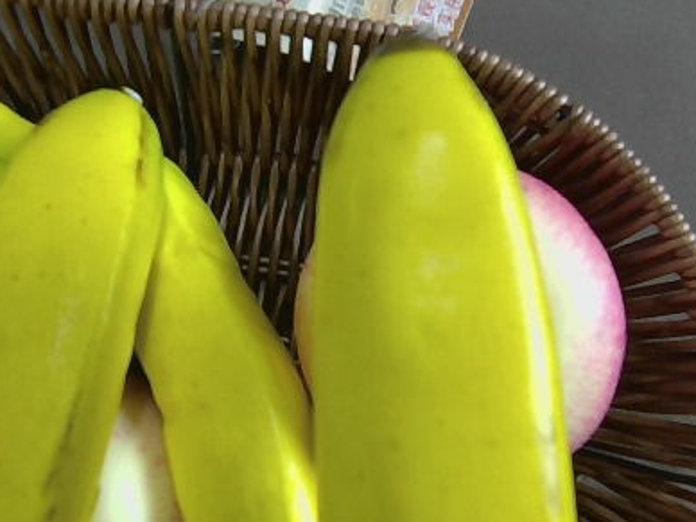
Operator: How far is the point at <325, 506> from the point at <472, 411> (centimeters)? Round it. Return JSON.
Robot: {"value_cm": 3}
Operator: In this picture, how far from the camera is the point at <293, 47> (centimeters)? Round it. Return JSON.
Robot: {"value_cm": 22}
Operator: What's the camera's distance to the point at <42, 72> (centimeters)? Round it. Return JSON.
Robot: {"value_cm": 24}
